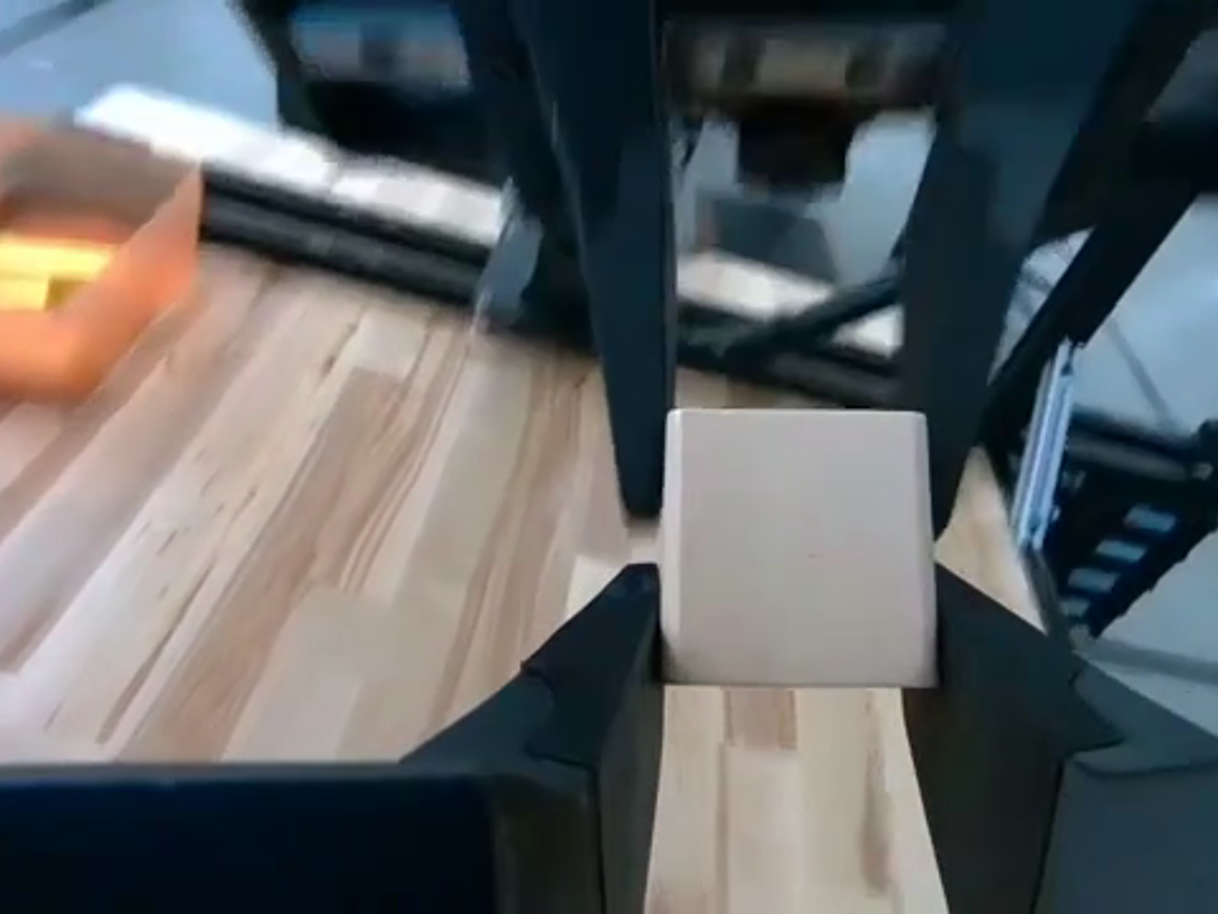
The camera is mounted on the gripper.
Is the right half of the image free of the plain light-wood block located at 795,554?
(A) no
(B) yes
A
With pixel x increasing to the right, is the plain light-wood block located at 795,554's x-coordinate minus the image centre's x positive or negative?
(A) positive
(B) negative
A
